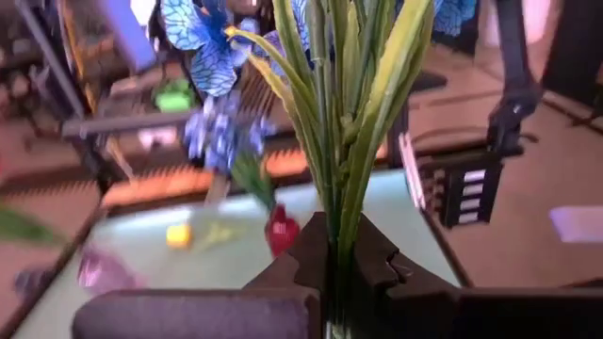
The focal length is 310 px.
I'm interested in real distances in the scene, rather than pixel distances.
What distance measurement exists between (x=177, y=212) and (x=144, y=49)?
48.3cm

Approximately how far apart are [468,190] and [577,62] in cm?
232.3

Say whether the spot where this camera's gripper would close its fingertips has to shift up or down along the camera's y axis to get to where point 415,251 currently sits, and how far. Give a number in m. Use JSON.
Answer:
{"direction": "down", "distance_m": 0.113}

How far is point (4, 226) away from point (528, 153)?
2343mm

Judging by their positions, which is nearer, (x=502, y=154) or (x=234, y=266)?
(x=234, y=266)

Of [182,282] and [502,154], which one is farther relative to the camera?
[502,154]

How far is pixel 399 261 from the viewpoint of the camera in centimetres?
6.9

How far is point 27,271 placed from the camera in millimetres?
583

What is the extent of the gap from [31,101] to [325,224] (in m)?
4.86

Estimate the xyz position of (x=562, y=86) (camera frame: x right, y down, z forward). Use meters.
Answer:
(2.001, -0.669, 2.341)

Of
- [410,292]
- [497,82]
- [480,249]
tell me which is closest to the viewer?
[410,292]

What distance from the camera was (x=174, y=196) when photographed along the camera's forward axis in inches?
29.39

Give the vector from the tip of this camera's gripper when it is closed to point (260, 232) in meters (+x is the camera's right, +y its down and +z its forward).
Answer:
(-0.097, 0.100, 0.499)

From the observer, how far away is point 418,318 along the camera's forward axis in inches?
1.74

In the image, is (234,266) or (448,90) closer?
(234,266)

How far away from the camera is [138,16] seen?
0.83 meters

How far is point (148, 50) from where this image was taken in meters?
0.85

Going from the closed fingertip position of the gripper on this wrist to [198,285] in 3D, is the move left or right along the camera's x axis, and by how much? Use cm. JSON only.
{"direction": "left", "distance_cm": 19.3}

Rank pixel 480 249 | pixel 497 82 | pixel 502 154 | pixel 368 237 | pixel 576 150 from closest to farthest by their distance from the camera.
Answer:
pixel 368 237 < pixel 502 154 < pixel 480 249 < pixel 576 150 < pixel 497 82

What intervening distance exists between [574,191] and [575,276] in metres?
0.60

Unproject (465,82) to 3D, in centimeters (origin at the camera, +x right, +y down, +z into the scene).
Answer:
(162.9, -90.7, 305.2)

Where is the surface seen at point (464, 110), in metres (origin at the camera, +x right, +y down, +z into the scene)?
(1.378, -0.529, 2.600)

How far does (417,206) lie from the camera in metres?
0.59

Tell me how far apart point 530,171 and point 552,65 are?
125.0 cm

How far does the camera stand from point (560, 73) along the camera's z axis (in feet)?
7.68

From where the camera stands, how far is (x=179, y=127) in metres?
0.90

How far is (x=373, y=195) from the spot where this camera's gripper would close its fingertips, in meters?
0.54
